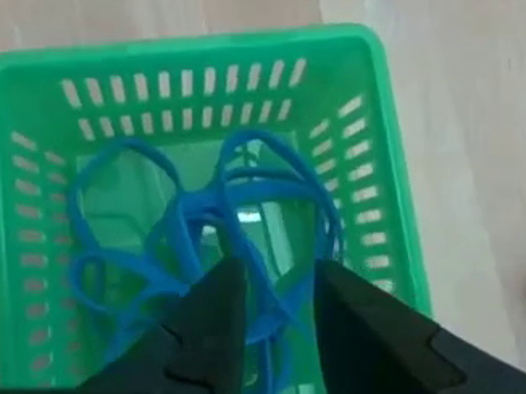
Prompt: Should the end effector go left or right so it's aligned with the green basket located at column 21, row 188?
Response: left

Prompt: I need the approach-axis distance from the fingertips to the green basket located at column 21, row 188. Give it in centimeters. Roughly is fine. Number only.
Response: 4

